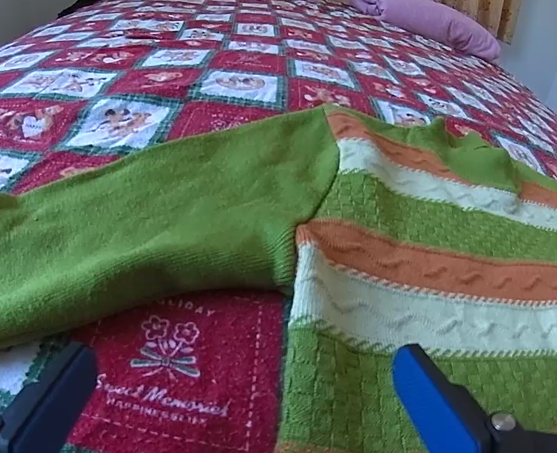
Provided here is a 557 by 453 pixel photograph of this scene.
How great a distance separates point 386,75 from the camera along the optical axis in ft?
1.67

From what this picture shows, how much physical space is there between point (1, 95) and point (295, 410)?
0.43 m

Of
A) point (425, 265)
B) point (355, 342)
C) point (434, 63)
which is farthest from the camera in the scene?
point (434, 63)

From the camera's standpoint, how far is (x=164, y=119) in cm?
27.8

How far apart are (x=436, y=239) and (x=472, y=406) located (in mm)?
155

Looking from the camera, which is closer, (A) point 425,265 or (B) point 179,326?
(B) point 179,326

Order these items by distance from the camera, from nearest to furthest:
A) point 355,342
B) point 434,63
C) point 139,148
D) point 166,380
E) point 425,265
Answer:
point 166,380 → point 355,342 → point 425,265 → point 139,148 → point 434,63

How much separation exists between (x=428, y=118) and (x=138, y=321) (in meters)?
0.39

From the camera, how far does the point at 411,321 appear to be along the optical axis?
163mm

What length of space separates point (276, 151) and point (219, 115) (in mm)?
78

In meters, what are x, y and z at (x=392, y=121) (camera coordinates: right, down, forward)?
(0.121, -0.110, 0.348)

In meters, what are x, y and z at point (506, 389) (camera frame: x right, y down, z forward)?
(0.118, 0.078, 0.137)

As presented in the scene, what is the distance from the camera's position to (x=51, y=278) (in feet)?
0.43

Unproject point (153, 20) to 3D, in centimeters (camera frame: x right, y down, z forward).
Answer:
(-24.8, -44.0, 62.1)

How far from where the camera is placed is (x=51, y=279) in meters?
0.13

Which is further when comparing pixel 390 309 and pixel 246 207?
pixel 246 207

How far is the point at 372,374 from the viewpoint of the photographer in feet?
0.45

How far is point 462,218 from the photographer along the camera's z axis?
23.9cm

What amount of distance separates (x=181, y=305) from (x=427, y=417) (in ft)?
0.37

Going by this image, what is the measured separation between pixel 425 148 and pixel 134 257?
0.900 ft

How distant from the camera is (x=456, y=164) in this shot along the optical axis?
0.991 ft

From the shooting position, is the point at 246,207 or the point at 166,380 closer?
the point at 166,380

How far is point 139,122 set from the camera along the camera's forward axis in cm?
27.1
